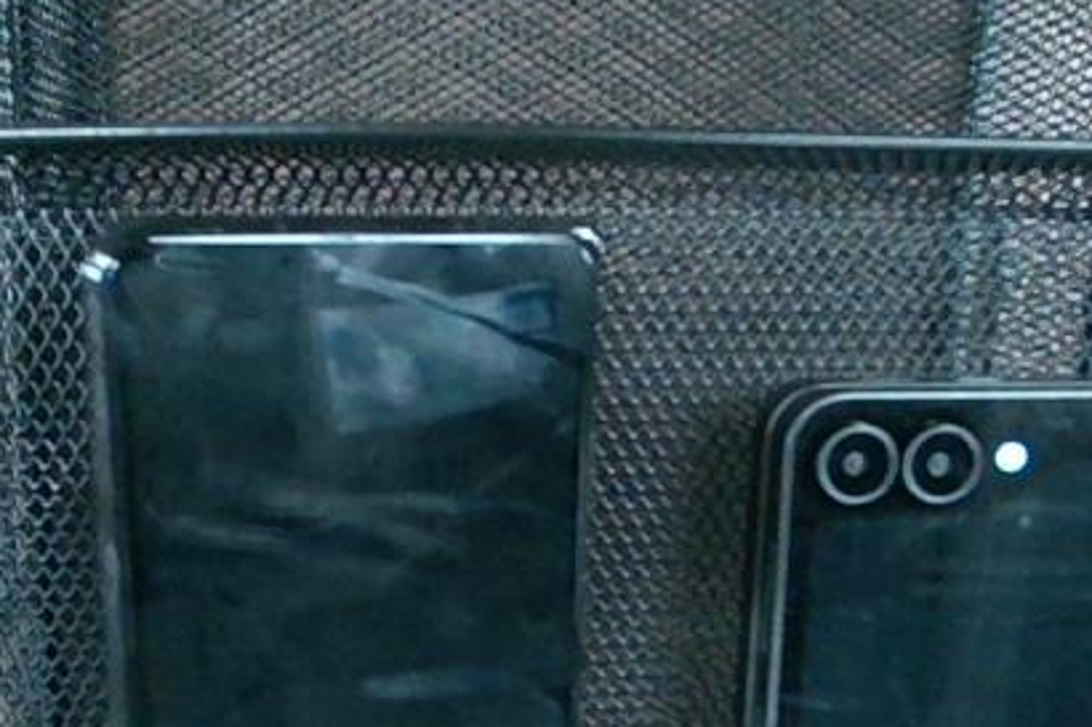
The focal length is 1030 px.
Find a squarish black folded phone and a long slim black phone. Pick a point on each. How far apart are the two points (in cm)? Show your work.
Squarish black folded phone: pixel (989, 632), depth ≈ 16.0 cm
Long slim black phone: pixel (342, 656), depth ≈ 14.1 cm
Difference across the image ≈ 10.0 cm
Depth difference = 16.0 − 14.1 = 1.9 cm
Straight-line distance = √(difference across the image² + depth difference²) = √(10.0² + 1.9²) = 10.2 cm
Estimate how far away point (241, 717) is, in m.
0.142
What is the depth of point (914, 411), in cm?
15.3
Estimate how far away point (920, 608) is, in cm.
15.9
